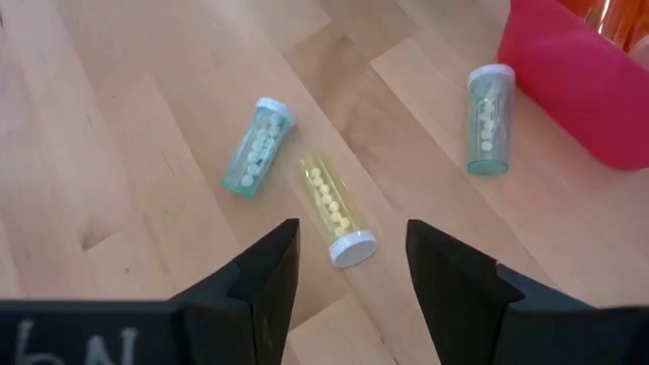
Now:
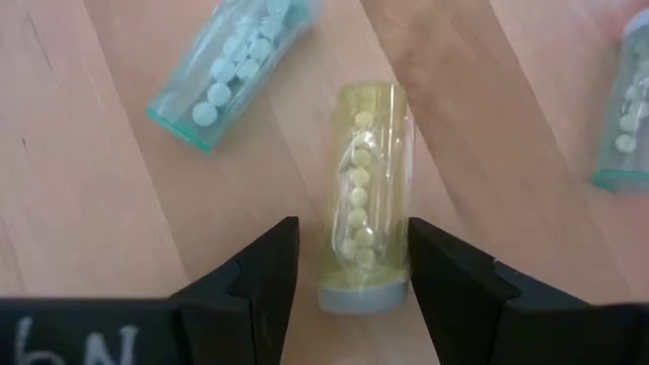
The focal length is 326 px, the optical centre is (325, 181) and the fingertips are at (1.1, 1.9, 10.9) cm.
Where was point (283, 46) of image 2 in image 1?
[279, 139]
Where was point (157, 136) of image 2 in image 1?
[228, 197]
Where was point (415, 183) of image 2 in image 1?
[364, 194]
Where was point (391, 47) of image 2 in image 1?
[339, 125]
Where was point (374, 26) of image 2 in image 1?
[328, 117]
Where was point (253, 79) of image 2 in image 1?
[266, 158]
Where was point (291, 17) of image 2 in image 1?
[281, 124]
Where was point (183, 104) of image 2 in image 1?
[237, 178]
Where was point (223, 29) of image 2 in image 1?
[250, 137]
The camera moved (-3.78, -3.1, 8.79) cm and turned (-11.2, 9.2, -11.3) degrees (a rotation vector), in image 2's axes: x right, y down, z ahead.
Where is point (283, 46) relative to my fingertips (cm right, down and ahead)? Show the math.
Match in image 1: (279, 139)
Lens distortion: small
Without the rotation = (279, 139) rotated by (11.2, -9.2, 11.3) degrees = (237, 55)
Shift in x = 237 - 283 = -46 px
Pixels from centre = 237 - 325 = -88 px
Depth = (focal length * move right - pixels from centre * move ahead) / shift = (326 * (-3.78) - (-88) * 8.79) / (-46) = (-1232.28 - (-773.52)) / (-46) = -458.76 / (-46) = 10.0 cm
Right of the camera = (x - centre x) * depth / focal length = (283 - 325) * 10.0 / 326 = -1.3 cm
Down from the camera = (y - centre y) * depth / focal length = (46 - 181) * 10.0 / 326 = -4.1 cm
From the fingertips = (right, down, depth) - fingertips = (-1.3, -4.1, 10.0) - (1.1, 1.9, 10.9) = (-2.4, -6.0, -0.9) cm
If I closed now, would that point be between the fingertips? no
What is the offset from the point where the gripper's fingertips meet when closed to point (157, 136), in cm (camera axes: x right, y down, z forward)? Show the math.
Match in image 1: (228, 197)
Lens distortion: small
Without the rotation = (228, 197) rotated by (11.2, -9.2, 11.3) degrees = (171, 106)
Shift in y = 106 - 136 = -30 px
Pixels from centre = 106 - 181 = -75 px
Depth = (focal length * move down - pixels from centre * move ahead) / shift = (326 * (-3.1) - (-75) * 8.79) / (-30) = (-1010.6 - (-659.25)) / (-30) = -351.35 / (-30) = 11.7 cm
Right of the camera = (x - centre x) * depth / focal length = (157 - 325) * 11.7 / 326 = -6.0 cm
Down from the camera = (y - centre y) * depth / focal length = (136 - 181) * 11.7 / 326 = -1.6 cm
From the fingertips = (right, down, depth) - fingertips = (-6.0, -1.6, 11.7) - (1.1, 1.9, 10.9) = (-7.1, -3.5, 0.8) cm
If I closed now, would that point be between the fingertips? no
